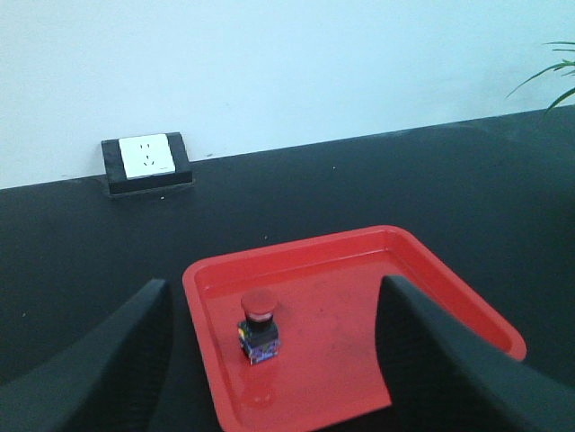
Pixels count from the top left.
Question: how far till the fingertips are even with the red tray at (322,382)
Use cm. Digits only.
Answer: 25.3

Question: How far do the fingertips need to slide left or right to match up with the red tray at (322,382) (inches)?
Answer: right: 1.9

